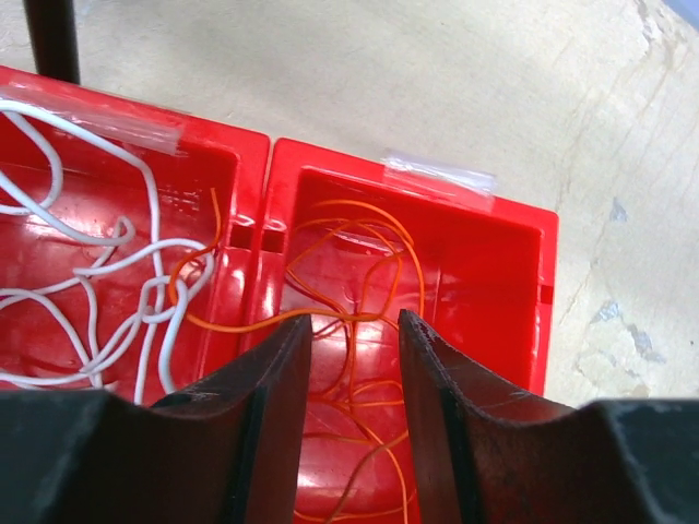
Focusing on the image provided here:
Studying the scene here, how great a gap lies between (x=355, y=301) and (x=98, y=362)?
119 mm

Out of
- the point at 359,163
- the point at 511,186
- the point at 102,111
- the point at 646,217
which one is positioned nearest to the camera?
the point at 102,111

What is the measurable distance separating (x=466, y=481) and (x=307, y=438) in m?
0.166

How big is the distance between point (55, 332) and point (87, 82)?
111 millimetres

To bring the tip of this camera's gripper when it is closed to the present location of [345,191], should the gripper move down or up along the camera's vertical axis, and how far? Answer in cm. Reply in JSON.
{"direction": "up", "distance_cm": 4.5}

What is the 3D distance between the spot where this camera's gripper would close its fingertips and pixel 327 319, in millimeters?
73

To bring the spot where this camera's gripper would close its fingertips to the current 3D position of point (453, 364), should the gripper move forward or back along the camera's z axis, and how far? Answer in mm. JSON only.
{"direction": "back", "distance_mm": 55}

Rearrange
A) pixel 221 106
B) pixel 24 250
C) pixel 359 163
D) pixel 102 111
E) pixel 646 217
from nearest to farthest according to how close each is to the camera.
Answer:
pixel 102 111 → pixel 359 163 → pixel 24 250 → pixel 221 106 → pixel 646 217

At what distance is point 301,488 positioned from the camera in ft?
0.691

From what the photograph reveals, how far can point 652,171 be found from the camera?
31.4cm

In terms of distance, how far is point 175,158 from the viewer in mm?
134

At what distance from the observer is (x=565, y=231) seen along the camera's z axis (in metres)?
0.281

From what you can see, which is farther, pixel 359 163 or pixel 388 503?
pixel 388 503

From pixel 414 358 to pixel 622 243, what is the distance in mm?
260

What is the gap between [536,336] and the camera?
0.171 meters

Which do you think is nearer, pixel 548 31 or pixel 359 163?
pixel 359 163

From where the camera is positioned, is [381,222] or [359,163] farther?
[381,222]

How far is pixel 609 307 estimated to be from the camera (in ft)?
0.952

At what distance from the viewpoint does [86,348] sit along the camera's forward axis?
180mm

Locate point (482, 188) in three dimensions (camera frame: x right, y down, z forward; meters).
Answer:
(0.047, -0.031, 0.164)

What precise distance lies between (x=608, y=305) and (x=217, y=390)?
0.289 m

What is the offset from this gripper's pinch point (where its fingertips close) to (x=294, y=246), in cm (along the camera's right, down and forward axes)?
(-3.1, -2.9, 6.6)

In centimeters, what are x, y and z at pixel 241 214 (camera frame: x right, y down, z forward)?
(-3.6, -1.7, 13.3)

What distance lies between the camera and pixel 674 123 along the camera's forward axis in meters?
0.326

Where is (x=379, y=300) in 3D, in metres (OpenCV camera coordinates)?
(0.011, 0.017, 0.231)

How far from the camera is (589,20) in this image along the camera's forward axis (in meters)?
0.302

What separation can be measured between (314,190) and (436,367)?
8.5 centimetres
